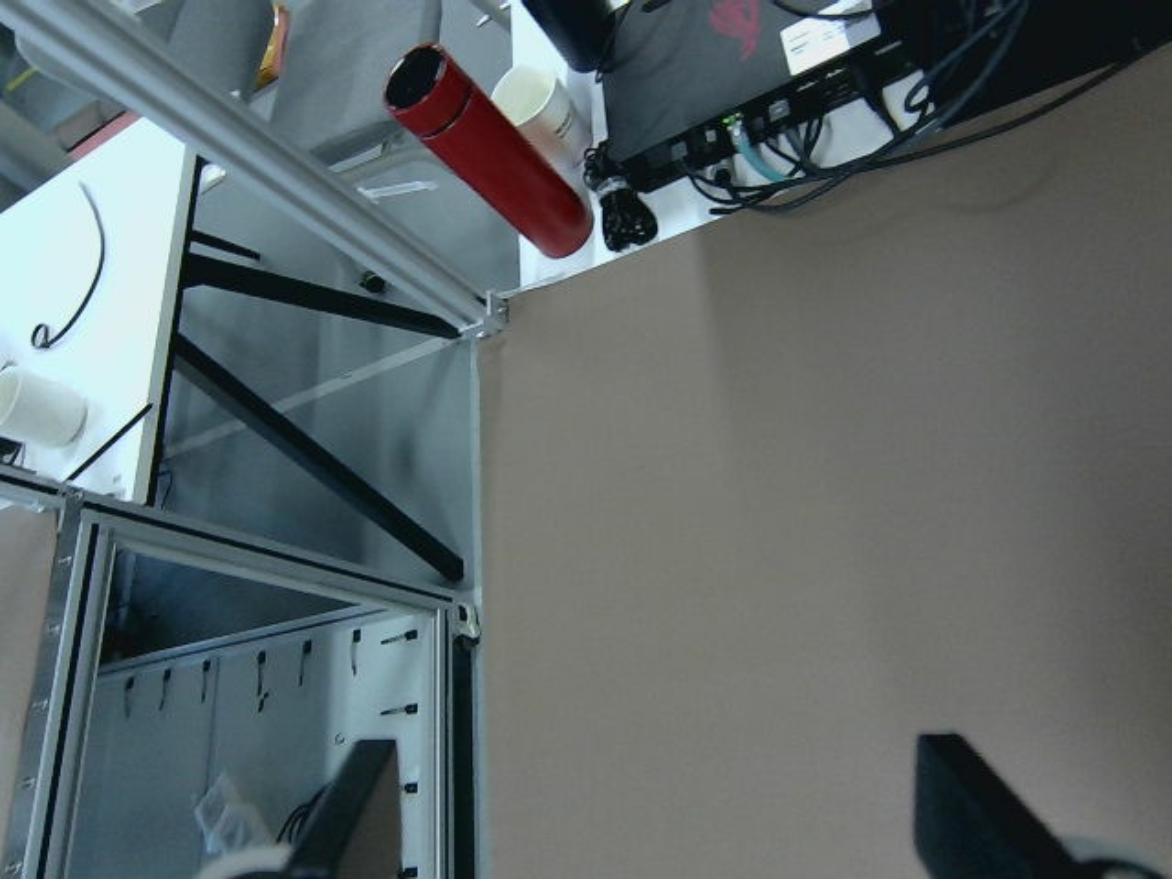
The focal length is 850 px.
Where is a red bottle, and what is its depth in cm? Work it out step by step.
Position in the image: (486, 149)
Opposite edges: (397, 62), (581, 246)
Span in the image = √((581 − 397)² + (246 − 62)²) = 260 px
True span ≈ 21.0 cm
Distance from the camera = focal length × true span ÷ span in the image = 850 × 21.0 ÷ 260 = 68.7 cm
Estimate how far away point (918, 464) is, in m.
0.541
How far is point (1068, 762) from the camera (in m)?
0.440
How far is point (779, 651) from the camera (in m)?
0.547
